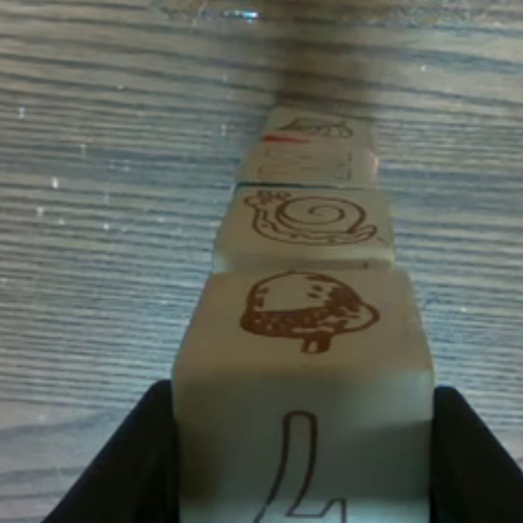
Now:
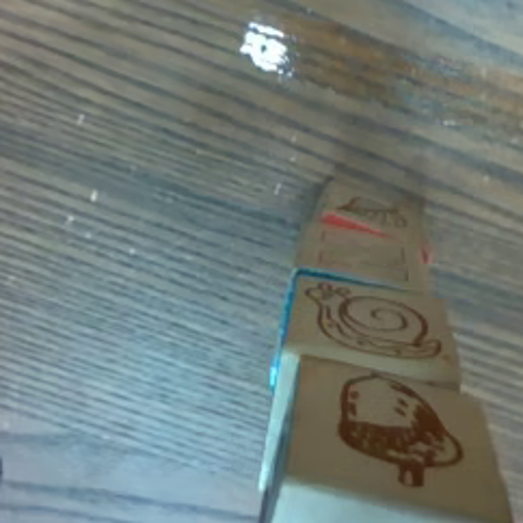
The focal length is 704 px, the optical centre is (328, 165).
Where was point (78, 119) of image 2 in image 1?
[19, 113]
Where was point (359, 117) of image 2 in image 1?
[282, 40]
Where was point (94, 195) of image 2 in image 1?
[54, 182]
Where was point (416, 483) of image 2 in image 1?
[320, 349]
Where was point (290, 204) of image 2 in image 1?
[239, 142]
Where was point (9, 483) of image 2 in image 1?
[61, 471]
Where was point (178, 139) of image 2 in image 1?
[116, 107]
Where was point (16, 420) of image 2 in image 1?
[49, 412]
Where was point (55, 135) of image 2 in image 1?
[1, 134]
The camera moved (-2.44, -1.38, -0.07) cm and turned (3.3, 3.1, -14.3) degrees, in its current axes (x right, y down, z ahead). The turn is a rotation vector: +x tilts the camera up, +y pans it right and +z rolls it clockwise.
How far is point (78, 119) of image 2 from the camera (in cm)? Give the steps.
In image 1: (19, 113)
Lens distortion: small
Without the rotation = (19, 113) rotated by (-3.3, -3.1, 14.3) degrees = (-7, 72)
Disparity in x = -7 - 78 = -85 px
Pixels from centre = -7 - 328 = -335 px
Depth = (focal length * move right - pixels from centre * move ahead) / disparity = (704 * (-2.44) - (-335) * (-0.07)) / (-85) = (-1717.76 - 23.45) / (-85) = -1741.21 / (-85) = 20.5 cm
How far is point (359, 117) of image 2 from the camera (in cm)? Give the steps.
In image 1: (282, 40)
Lens distortion: small
Without the rotation = (282, 40) rotated by (-3.3, -3.1, 14.3) degrees = (272, 69)
Disparity in x = 272 - 359 = -87 px
Pixels from centre = 272 - 328 = -56 px
Depth = (focal length * move right - pixels from centre * move ahead) / disparity = (704 * (-2.44) - (-56) * (-0.07)) / (-87) = (-1717.76 - 3.92) / (-87) = -1721.68 / (-87) = 19.8 cm
